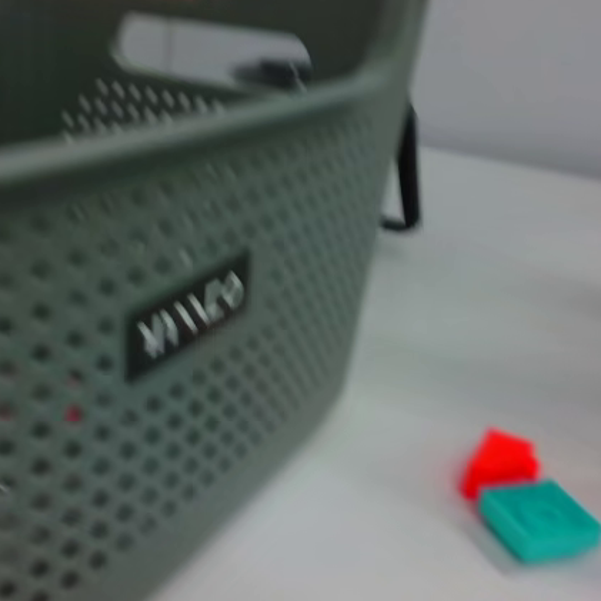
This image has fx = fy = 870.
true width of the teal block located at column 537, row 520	3.5 centimeters
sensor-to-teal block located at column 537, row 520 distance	31.5 centimeters
